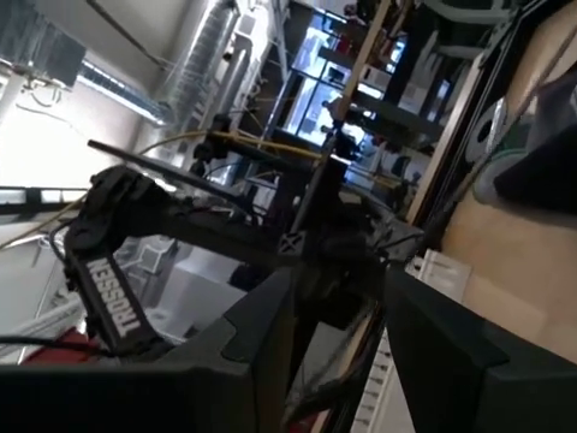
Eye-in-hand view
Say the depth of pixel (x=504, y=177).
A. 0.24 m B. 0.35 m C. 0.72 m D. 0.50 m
A.

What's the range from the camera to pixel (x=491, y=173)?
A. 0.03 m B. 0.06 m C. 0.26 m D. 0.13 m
C.

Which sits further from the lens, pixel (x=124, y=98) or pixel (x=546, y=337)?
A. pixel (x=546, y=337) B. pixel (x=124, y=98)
B.

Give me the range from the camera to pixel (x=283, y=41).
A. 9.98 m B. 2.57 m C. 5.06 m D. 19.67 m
C.

